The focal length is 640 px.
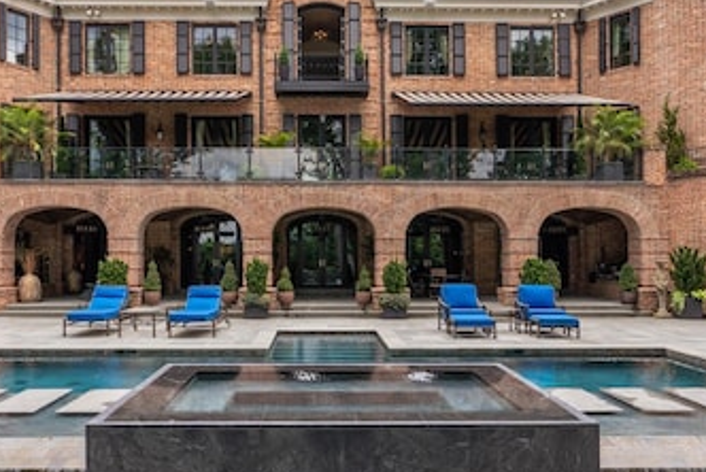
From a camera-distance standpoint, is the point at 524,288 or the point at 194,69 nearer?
the point at 524,288

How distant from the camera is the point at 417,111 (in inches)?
889

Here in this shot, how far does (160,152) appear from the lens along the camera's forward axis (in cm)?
1870

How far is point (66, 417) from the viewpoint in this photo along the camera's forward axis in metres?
7.94

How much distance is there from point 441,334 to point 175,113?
13033 mm

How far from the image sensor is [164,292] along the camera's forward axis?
21549mm

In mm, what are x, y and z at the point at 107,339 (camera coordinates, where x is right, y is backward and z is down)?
(-5202, -13386, 2157)

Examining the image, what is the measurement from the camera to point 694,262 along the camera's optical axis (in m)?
18.0

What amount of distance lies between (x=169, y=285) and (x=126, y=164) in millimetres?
5013

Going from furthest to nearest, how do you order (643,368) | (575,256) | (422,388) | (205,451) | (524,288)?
(575,256), (524,288), (643,368), (422,388), (205,451)

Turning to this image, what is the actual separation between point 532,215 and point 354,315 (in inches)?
240

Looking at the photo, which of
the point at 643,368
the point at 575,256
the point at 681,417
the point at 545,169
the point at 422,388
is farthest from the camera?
the point at 575,256

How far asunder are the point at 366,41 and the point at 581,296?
37.4 feet

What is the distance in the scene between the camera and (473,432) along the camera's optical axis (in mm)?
4408

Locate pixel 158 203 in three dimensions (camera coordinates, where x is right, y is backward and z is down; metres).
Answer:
(-5.78, -18.66, -1.00)

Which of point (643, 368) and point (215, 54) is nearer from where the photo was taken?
point (643, 368)

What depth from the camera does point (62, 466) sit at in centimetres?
604

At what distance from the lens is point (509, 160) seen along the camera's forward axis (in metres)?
19.3

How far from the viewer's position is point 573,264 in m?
23.7

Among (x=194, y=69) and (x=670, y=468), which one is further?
(x=194, y=69)

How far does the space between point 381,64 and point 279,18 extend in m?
3.90

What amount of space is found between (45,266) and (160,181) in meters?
6.44

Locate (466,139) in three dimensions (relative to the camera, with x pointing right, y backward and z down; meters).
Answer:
(4.04, -22.99, -3.51)
